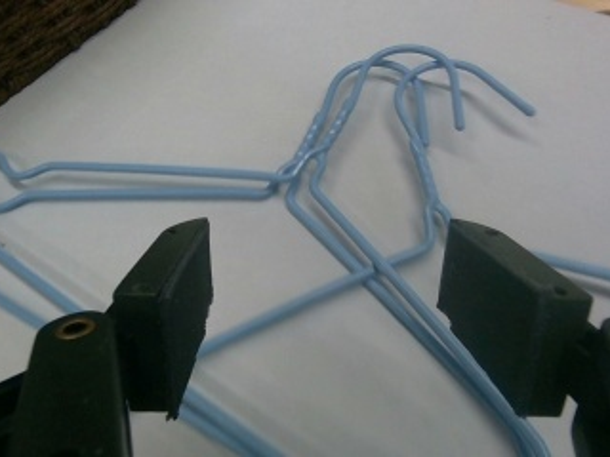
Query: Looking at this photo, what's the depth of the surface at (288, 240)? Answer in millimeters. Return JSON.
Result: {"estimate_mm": 190}
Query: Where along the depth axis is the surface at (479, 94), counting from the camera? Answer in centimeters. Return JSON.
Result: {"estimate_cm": 22.2}
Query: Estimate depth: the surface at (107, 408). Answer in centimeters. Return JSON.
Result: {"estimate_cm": 5.1}
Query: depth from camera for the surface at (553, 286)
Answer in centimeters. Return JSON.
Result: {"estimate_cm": 7.2}
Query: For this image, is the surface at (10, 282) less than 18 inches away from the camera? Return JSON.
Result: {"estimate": true}
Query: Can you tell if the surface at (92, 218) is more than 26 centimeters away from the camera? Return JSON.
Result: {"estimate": false}
